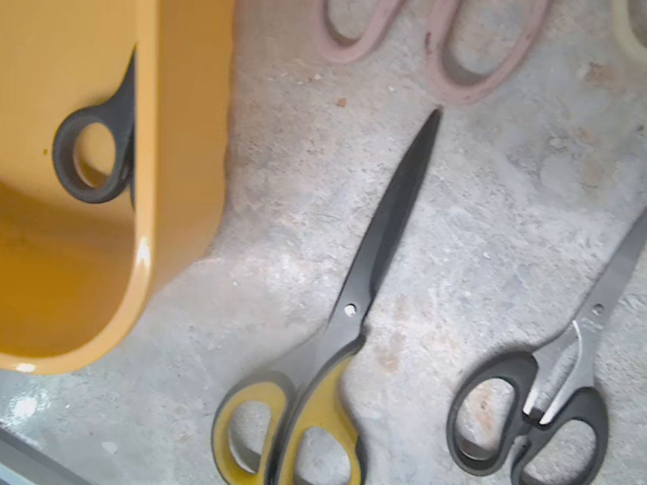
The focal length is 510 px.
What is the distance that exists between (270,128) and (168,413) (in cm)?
13.5

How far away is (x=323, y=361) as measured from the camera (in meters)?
0.212

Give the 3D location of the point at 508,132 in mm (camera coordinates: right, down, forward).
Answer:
(64, -35, 166)

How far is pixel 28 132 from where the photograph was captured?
0.758ft

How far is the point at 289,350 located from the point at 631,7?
174 millimetres

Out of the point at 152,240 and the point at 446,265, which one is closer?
the point at 152,240

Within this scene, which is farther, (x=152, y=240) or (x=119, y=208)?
(x=119, y=208)

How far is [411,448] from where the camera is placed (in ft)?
0.696

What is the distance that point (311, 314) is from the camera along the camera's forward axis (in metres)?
0.211

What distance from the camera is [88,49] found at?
0.210 meters

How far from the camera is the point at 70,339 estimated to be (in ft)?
0.600

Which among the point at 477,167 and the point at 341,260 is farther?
the point at 341,260

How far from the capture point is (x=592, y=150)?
158 millimetres

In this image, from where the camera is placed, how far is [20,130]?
23.2 centimetres

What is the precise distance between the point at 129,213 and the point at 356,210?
0.098 metres

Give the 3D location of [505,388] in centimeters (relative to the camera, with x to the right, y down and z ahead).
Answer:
(7.1, 5.3, 19.1)

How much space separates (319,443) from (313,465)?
0.44 inches

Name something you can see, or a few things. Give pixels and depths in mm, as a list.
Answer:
- yellow-and-black scissors [350,324]: 203 mm
